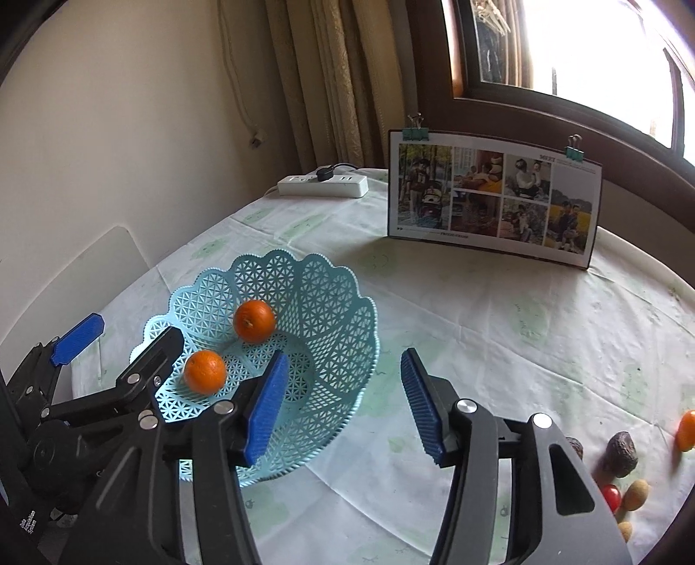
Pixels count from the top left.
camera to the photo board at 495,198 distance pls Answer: 27.4 cm.
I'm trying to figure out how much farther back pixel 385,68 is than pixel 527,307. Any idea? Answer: 29.5 cm.
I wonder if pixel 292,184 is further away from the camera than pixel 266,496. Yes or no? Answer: Yes.
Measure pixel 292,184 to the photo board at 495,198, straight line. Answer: 38.2 cm.
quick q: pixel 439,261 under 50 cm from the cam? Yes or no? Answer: Yes.
